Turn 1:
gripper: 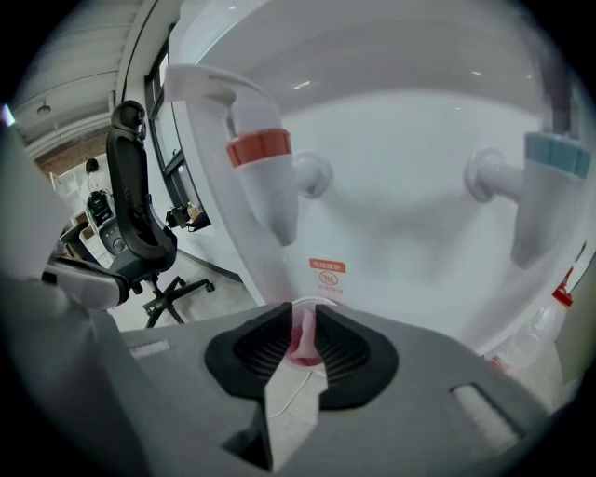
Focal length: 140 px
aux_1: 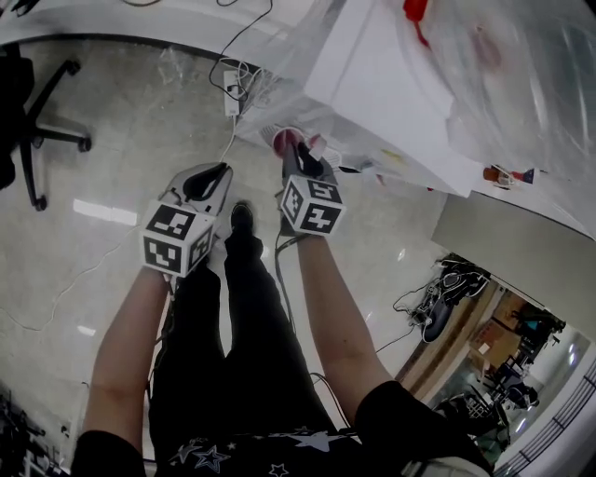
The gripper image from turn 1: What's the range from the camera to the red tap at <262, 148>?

Approximately 1.7 inches.

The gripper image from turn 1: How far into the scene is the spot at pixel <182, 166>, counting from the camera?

Approximately 48.4 inches.

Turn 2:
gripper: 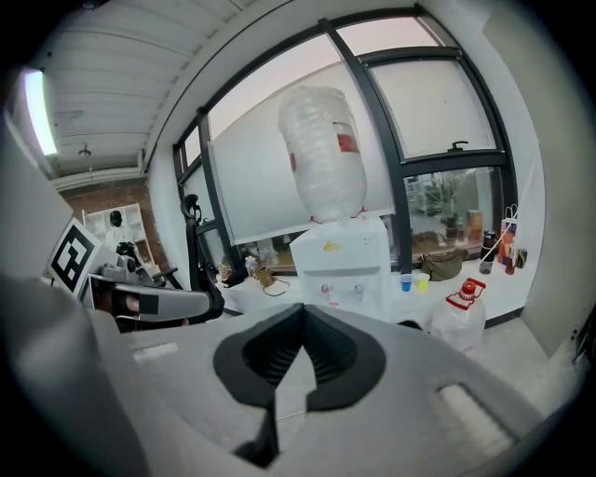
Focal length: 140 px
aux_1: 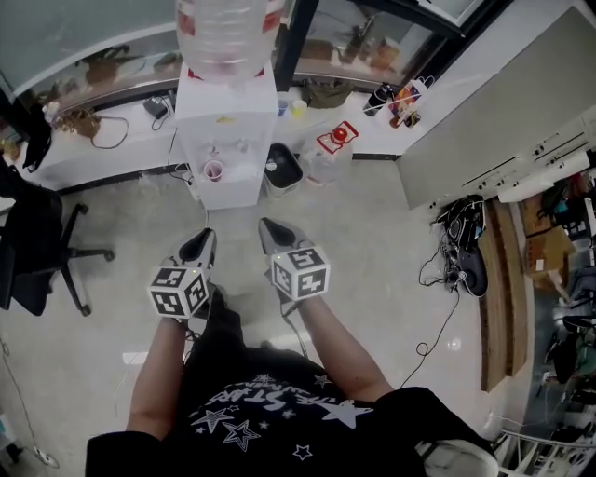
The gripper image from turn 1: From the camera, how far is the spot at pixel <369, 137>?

Approximately 2.5 inches.

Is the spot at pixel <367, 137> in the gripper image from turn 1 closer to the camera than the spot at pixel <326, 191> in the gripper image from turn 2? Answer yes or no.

Yes.

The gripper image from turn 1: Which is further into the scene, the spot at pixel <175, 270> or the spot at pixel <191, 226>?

The spot at pixel <175, 270>.

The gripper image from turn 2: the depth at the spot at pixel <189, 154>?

Approximately 63.6 inches.

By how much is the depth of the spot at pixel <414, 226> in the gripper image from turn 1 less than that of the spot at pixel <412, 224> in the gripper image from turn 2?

28.8 inches.

